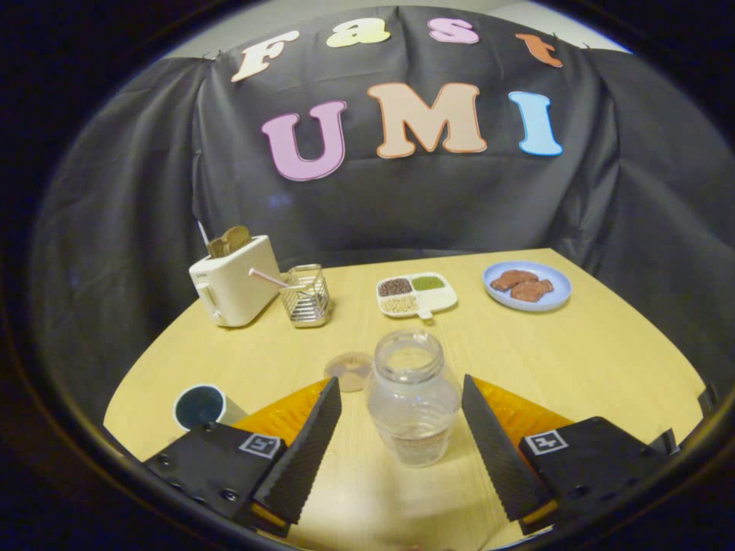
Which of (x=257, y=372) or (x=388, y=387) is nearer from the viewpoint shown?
(x=388, y=387)

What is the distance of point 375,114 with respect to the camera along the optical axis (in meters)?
0.631

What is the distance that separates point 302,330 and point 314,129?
28.20 inches

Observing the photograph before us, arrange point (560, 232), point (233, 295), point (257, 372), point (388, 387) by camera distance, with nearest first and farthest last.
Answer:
point (388, 387) < point (257, 372) < point (233, 295) < point (560, 232)

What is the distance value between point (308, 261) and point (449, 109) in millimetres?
785

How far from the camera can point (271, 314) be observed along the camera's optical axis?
533 mm

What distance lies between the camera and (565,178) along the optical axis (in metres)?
0.544

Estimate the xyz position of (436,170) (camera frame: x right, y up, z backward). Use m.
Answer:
(0.198, 0.375, -0.691)

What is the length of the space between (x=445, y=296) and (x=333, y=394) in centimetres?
37.9

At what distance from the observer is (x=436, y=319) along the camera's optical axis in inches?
16.52

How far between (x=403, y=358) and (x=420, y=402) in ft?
0.108

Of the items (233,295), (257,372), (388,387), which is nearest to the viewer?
(388,387)

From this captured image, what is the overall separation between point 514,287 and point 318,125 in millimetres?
798

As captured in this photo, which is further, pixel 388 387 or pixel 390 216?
pixel 390 216

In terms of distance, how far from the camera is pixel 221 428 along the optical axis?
0.069m

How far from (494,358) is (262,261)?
553 mm

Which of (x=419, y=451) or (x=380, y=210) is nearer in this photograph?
(x=419, y=451)

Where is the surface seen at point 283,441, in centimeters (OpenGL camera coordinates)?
(-3.5, -6.9, -7.0)

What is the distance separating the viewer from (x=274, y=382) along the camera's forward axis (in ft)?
1.117

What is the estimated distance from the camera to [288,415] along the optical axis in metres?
0.096

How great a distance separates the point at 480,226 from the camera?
736 millimetres

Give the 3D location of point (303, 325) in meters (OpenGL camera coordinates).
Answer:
(-0.124, -0.107, -0.459)

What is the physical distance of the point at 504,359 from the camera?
0.981ft
